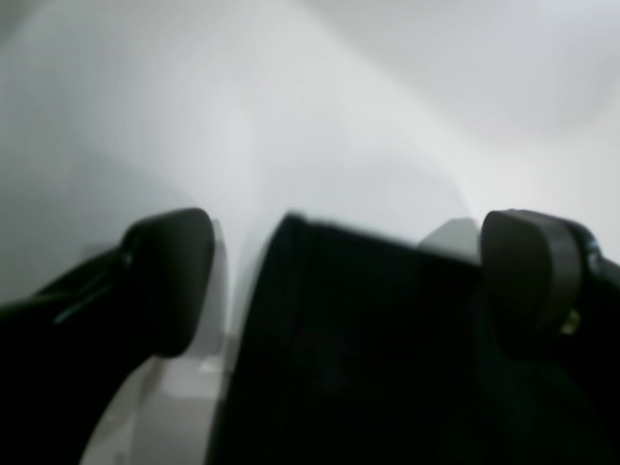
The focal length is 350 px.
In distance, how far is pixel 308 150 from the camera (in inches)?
4.76

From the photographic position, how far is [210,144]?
124mm

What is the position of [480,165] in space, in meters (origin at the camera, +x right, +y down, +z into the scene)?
(0.059, -0.023, 0.115)

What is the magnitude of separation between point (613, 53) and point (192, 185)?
0.155 meters

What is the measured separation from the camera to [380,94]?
120 mm

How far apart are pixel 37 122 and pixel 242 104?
0.229 feet

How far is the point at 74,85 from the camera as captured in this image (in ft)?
0.428

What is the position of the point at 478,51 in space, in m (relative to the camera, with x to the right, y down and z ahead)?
(0.059, -0.064, 0.117)

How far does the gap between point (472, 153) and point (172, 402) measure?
0.130 meters

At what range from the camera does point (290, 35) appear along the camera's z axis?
124 millimetres

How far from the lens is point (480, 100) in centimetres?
11.6

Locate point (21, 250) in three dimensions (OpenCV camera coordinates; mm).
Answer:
(-95, 6, 128)

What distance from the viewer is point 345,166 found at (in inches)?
4.70

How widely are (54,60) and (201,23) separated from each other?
2.04 inches

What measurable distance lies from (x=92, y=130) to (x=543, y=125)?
0.509 ft

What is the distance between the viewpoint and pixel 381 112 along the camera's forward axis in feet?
0.392

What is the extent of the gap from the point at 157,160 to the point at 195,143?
0.014 metres

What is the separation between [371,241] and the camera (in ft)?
0.365
